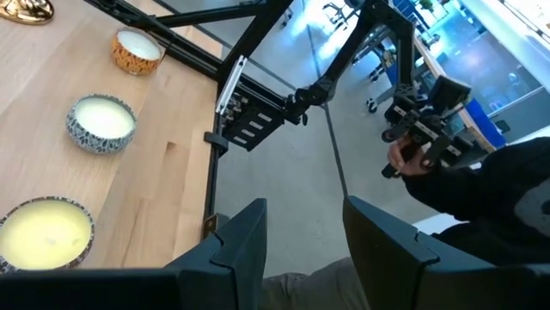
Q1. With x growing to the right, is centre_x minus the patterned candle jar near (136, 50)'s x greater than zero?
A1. Yes.

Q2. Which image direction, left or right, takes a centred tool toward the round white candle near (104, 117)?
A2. Left.

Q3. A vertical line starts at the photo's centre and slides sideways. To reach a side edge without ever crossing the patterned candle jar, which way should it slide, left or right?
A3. Right.

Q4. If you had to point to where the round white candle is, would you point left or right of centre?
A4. Left.

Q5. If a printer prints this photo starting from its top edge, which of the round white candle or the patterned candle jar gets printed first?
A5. The patterned candle jar.

